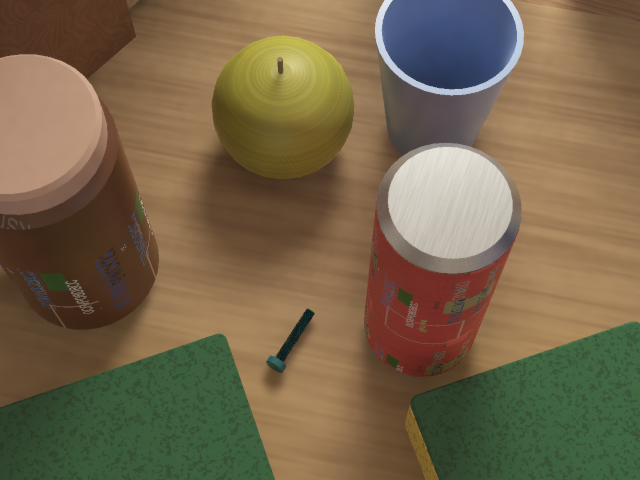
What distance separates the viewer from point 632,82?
0.560 m

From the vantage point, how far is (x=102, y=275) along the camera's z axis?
45.2 centimetres

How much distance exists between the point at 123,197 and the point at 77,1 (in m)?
0.135

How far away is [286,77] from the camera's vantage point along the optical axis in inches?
19.16

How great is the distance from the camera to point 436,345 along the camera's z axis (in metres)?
0.449

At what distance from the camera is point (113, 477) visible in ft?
1.440

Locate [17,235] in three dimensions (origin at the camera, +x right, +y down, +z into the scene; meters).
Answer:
(-0.114, -0.002, 0.400)

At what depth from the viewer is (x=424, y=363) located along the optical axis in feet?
1.546

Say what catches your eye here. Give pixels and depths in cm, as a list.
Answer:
- cup (444, 61): 53.5 cm

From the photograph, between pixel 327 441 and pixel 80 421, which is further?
pixel 327 441

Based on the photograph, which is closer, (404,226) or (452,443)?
(404,226)

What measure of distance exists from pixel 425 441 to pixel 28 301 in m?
0.191

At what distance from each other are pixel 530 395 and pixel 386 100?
15.5cm

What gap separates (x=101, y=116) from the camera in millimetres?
394

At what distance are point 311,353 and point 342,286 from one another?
0.037 m

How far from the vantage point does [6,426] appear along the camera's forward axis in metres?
0.448

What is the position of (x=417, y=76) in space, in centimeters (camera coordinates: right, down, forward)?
(5.0, -8.4, 54.3)

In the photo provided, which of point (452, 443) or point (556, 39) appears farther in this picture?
point (556, 39)
